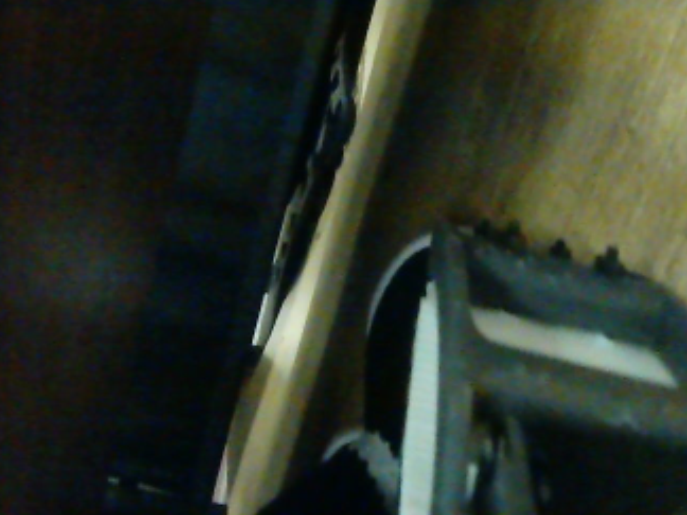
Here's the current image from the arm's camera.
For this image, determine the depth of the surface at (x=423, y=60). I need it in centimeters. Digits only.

25.0

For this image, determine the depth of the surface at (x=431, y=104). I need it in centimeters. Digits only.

22.1

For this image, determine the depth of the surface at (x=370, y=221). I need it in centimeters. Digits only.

27.9

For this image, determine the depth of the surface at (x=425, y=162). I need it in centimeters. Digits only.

21.7

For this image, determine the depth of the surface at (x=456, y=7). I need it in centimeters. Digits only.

21.6

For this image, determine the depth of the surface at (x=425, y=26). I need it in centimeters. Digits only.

25.8

